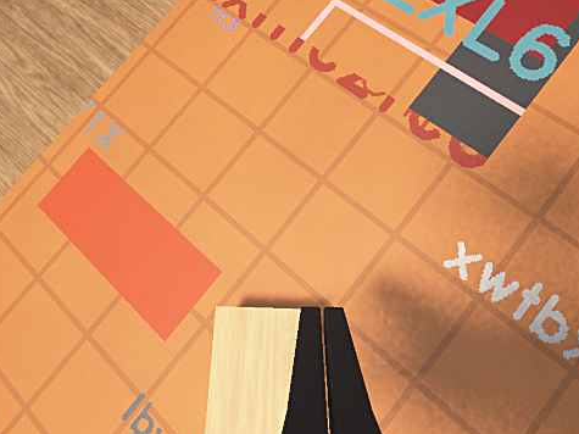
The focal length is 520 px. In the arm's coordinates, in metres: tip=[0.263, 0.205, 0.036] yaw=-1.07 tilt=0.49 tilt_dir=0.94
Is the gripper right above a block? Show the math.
Block: at (250, 376)
Spot straight below the gripper: (353, 319)
Offset right in the picture ~ -0.037 m
Offset up in the picture ~ -0.022 m
Picture right, in the arm's axes = (cos(yaw), sin(yaw)) = (cos(-1.07), sin(-1.07)) = (0.480, -0.877)
Picture up, in the arm's axes = (-sin(yaw), cos(yaw)) = (0.877, 0.480)
Move = offset right * picture right + offset up * picture up = -0.037 * (0.480, -0.877) + (-0.022) * (0.877, 0.480) = (-0.037, 0.022) m
New position = tip + move = (0.263, 0.205) + (-0.037, 0.022) = (0.226, 0.227) m
Length of the move = sqrt((-0.037)**2 + 0.022**2) = 0.043 m
Lined up (within 0.02 m)? 0.043 >= 0.02, so no
